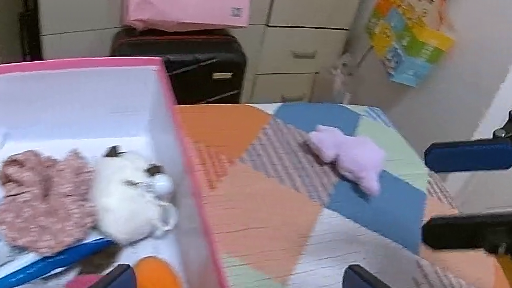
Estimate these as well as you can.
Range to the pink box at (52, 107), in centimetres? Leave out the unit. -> 39.6
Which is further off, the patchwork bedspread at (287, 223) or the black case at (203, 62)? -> black case
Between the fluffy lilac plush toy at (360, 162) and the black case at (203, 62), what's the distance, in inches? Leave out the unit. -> 24.1
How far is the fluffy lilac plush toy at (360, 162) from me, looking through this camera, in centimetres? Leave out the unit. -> 45.4
